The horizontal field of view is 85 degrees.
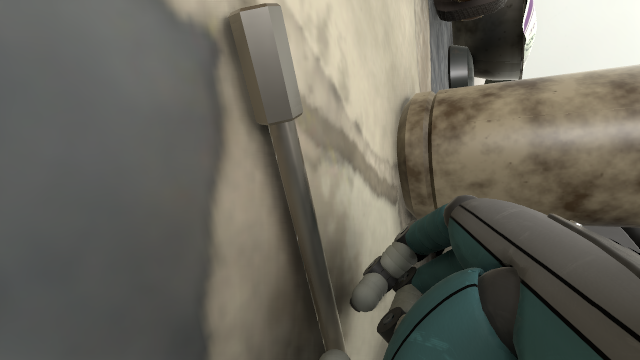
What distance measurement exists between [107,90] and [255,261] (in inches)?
2.31

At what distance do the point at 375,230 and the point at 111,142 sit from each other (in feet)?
0.536

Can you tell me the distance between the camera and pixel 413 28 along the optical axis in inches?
12.75

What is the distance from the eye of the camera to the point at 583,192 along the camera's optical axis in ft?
0.694

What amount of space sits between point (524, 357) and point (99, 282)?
75mm

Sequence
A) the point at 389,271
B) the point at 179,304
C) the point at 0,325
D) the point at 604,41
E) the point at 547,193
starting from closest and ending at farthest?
1. the point at 0,325
2. the point at 179,304
3. the point at 389,271
4. the point at 547,193
5. the point at 604,41

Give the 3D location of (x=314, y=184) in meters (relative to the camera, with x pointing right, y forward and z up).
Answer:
(-0.002, 0.136, -0.002)

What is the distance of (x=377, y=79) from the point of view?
0.708 ft

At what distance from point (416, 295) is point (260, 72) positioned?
10.0 centimetres

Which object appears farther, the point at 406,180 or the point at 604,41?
the point at 604,41

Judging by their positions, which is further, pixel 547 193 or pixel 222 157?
pixel 547 193

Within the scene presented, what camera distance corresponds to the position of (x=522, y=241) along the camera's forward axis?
74mm

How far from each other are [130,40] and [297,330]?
101 millimetres

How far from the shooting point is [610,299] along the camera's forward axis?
53 mm

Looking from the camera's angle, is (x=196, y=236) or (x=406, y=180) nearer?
(x=196, y=236)

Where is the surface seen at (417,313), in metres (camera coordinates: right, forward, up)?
(0.022, 0.077, -0.030)

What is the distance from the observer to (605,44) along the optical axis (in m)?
1.072

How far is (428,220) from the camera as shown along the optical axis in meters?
0.129

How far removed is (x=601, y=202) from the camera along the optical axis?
211 mm

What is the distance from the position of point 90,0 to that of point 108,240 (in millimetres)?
42

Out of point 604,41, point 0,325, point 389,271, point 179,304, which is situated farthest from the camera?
point 604,41

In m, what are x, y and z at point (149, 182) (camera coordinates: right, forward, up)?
(-0.035, 0.070, -0.001)

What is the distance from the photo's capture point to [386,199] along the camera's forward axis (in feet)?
0.751
